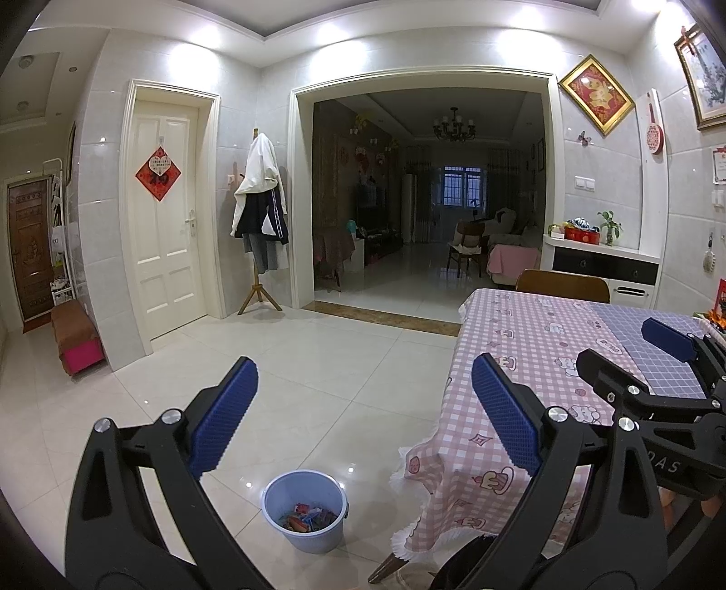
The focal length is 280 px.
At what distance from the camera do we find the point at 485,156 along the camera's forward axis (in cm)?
495.3

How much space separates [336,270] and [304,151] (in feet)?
4.552

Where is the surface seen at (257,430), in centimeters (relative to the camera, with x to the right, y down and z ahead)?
(-52.9, 70.9, 117.9)

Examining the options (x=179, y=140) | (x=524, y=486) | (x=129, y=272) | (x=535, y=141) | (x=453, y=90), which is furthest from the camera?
(x=535, y=141)

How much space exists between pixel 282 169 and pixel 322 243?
0.945 meters

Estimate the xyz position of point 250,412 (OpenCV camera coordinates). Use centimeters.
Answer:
(-61.1, 67.1, 130.8)

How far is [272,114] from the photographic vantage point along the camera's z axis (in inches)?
88.95

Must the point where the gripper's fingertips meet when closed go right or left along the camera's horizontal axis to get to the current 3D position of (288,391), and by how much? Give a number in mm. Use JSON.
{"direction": "left", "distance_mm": 439}

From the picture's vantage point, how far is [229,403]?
95 millimetres

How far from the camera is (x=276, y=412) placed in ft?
4.358

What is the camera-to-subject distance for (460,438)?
37.4 cm

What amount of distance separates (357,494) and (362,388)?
2.392 ft

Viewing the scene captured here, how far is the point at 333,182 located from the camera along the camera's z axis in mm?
3571

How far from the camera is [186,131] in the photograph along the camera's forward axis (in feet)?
6.125

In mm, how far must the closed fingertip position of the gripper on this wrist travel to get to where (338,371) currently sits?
1686

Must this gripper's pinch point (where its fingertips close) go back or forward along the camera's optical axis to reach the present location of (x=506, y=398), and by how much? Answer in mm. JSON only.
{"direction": "back", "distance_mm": 38}

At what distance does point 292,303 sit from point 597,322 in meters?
2.588

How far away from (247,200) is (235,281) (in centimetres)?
85.9

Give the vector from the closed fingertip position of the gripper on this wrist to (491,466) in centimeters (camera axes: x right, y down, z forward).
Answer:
(17.9, 21.8, 17.6)

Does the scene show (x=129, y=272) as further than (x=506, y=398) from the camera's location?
Yes

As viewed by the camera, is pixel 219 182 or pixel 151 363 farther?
pixel 219 182

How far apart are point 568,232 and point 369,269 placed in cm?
316.1

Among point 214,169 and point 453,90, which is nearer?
point 214,169

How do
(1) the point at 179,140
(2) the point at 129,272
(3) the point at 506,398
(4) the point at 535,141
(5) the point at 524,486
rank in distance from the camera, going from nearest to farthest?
(3) the point at 506,398, (5) the point at 524,486, (2) the point at 129,272, (1) the point at 179,140, (4) the point at 535,141

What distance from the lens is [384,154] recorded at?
16.453 ft

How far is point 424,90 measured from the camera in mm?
3020

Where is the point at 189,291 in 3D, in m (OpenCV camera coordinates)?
(-1.657, 0.046, 2.300)
